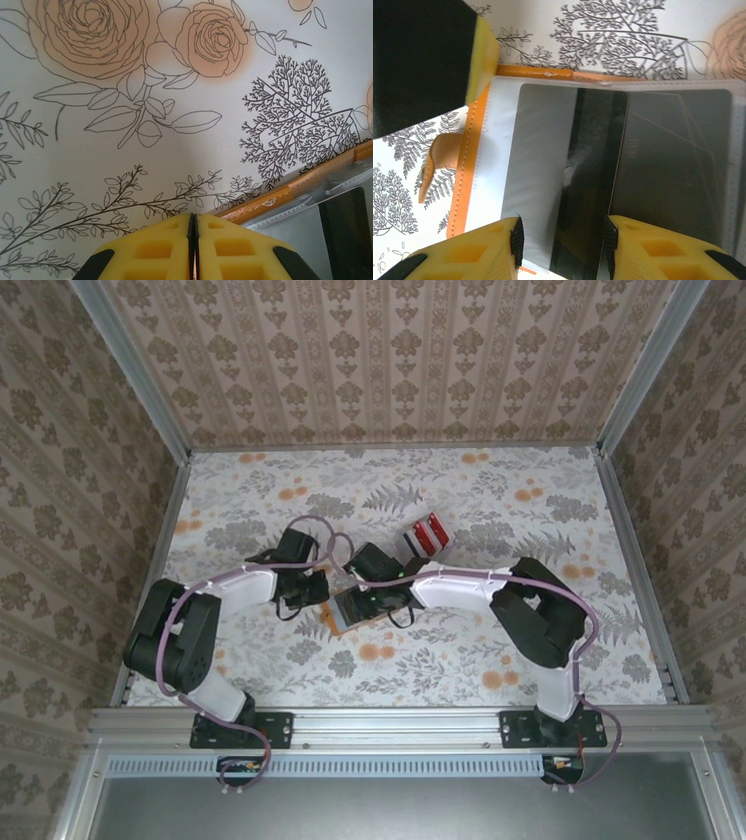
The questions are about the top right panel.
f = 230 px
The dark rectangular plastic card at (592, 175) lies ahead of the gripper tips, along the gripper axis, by 1.6 centimeters.
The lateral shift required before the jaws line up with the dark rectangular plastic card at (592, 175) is 1.3 centimeters right.
